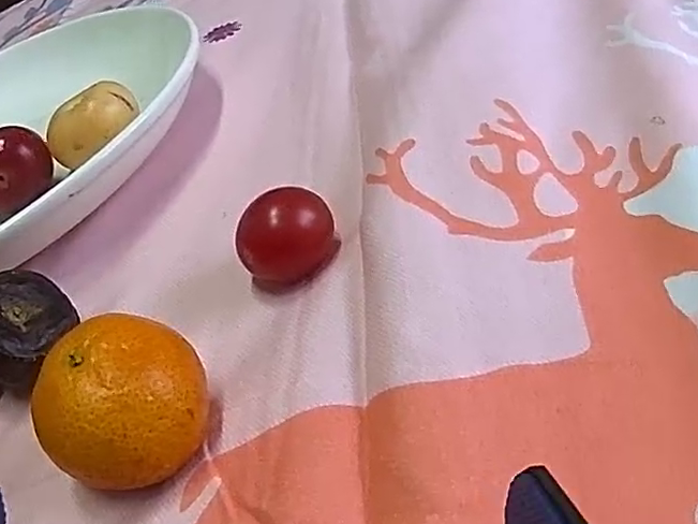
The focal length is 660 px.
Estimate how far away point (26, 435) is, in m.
0.20
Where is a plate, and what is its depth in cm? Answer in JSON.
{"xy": [143, 47], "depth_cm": 35.3}
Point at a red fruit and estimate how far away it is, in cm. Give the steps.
Position in the image: (285, 236)
Opposite edges: (239, 258), (331, 212)
Size in the image = sqrt((331 - 239)^2 + (258 - 212)^2) = 103 px
Actual size: about 3.1 cm
Distance from the camera = focal length * actual size / size in the image = 660 * 3.1 / 103 = 19.9 cm
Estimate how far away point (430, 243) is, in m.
0.19
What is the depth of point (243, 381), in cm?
18.4
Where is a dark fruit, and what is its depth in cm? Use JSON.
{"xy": [12, 319], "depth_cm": 20.5}
